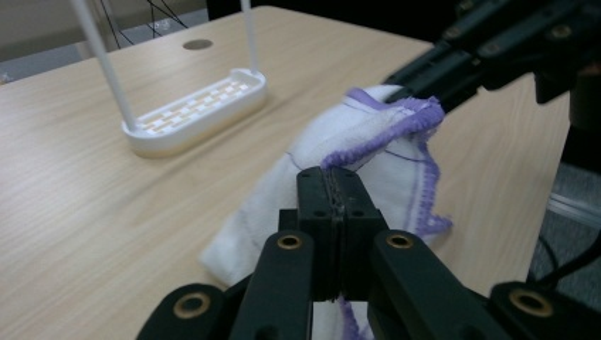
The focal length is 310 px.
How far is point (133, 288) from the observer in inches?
7.77

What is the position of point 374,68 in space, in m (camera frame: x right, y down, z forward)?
(0.107, -0.146, 0.441)

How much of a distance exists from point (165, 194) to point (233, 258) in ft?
0.36

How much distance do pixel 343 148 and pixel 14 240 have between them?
0.26 metres

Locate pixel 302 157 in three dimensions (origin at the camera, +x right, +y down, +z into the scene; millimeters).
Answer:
(1, -5, 133)

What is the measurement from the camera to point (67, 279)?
7.95 inches

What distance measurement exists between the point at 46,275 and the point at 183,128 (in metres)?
0.15

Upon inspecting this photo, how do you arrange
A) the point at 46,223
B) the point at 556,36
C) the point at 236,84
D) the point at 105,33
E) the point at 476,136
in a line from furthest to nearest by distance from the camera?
the point at 105,33 → the point at 236,84 → the point at 476,136 → the point at 46,223 → the point at 556,36

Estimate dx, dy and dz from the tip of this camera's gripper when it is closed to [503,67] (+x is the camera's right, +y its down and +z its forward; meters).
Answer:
(0.084, -0.055, 0.028)

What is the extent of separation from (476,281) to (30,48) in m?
1.70

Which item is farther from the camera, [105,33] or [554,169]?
[105,33]

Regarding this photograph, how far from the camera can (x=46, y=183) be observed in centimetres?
26.8

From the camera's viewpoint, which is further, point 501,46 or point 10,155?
point 10,155

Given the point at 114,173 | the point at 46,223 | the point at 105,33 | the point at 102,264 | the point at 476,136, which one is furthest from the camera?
the point at 105,33

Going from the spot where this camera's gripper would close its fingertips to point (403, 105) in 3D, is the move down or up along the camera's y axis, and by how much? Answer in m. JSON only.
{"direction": "up", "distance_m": 0.034}

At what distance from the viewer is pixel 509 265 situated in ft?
0.69

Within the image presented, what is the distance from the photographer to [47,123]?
0.34 m

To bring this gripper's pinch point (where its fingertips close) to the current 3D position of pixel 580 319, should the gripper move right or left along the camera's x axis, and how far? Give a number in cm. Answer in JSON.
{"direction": "right", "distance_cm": 3.6}

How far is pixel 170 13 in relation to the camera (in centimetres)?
160.1

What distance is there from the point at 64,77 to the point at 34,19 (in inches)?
46.27

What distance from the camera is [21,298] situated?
19.3cm

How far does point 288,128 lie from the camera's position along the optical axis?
33.0cm

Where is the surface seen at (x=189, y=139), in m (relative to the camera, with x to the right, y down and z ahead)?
(-0.109, -0.030, 0.299)

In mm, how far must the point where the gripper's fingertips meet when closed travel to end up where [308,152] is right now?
25

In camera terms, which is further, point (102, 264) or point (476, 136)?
point (476, 136)

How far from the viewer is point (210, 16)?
142.1 cm

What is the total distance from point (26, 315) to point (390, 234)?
0.754 ft
